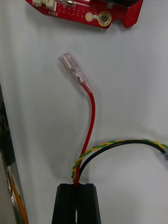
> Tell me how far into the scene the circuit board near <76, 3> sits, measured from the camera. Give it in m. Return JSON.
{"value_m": 0.067}
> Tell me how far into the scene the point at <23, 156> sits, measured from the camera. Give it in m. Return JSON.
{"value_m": 0.105}
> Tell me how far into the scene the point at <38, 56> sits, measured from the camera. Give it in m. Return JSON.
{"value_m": 0.082}
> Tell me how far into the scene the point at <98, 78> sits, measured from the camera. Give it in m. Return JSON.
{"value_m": 0.085}
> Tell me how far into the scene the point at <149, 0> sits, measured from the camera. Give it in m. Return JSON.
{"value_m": 0.072}
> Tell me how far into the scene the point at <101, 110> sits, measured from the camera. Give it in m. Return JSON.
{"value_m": 0.092}
